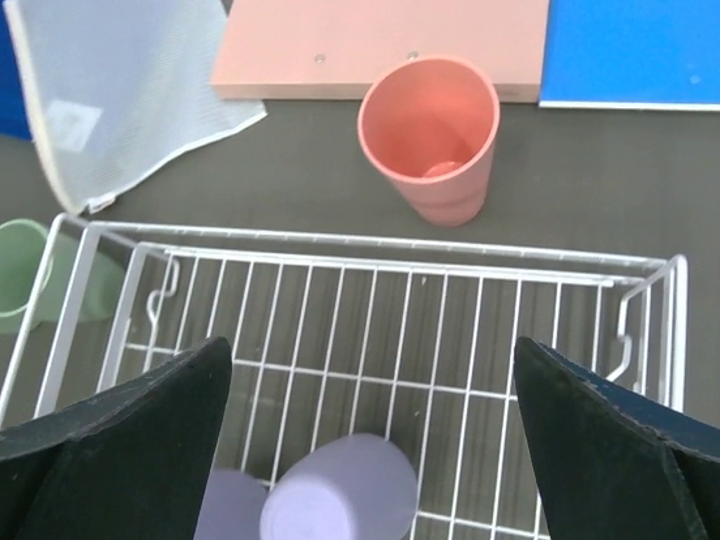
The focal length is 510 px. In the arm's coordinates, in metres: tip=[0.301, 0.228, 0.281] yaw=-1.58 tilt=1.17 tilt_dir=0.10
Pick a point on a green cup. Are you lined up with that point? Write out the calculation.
Green cup: pixel (7, 258)
Going straight down, the gripper lands at: (459, 399)
Offset right in the image ≈ -0.361 m
Offset up in the image ≈ 0.112 m
Image right, in the arm's axes = (cos(yaw), sin(yaw)) = (cos(-1.58), sin(-1.58)) = (-0.009, -1.000)
Image up, in the arm's axes = (-sin(yaw), cos(yaw)) = (1.000, -0.009)
Move = offset right · image right + offset up · image up = -0.361 · (-0.009, -1.000) + 0.112 · (1.000, -0.009) = (0.115, 0.360) m
Target = tip + move = (0.301, 0.228) + (0.115, 0.360) = (0.416, 0.588) m
Distance to move = √(0.115² + 0.360²) = 0.378 m
Lined up (within 0.02 m)? 0.378 ≥ 0.02, so no
